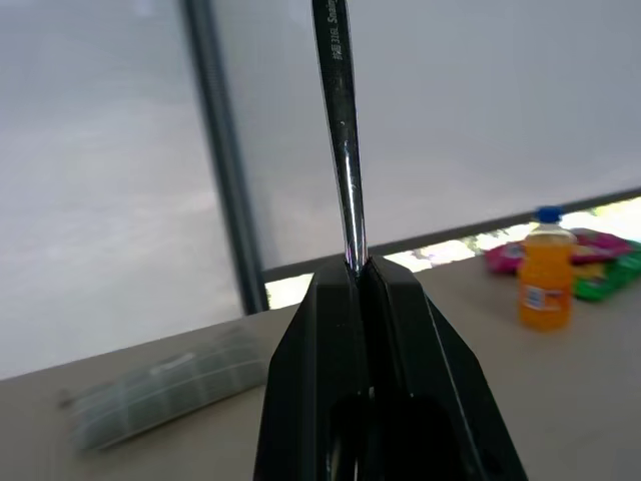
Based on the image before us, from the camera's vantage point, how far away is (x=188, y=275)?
2.584 ft

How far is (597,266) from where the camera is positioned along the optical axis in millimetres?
598

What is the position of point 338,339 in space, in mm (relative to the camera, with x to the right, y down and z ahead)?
(3, 16, 64)

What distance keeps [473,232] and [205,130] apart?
64.0 cm

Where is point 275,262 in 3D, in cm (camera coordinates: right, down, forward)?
(-9.5, 4.3, 82.4)

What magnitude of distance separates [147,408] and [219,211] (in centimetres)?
44.0

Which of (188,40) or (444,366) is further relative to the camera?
(188,40)

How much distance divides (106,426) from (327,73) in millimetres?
439

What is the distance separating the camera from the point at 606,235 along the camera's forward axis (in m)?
0.685

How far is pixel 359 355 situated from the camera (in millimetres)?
61

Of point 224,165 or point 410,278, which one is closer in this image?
point 410,278

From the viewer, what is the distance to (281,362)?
0.213 ft

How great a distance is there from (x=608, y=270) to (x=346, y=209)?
2.154ft

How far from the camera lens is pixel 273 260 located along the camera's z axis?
82.2cm

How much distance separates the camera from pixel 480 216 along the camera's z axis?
0.946 m

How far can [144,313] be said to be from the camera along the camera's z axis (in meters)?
0.768

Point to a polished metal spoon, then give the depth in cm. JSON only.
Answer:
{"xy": [341, 129], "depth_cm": 8.6}

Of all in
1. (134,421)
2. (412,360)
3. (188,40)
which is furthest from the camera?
(188,40)
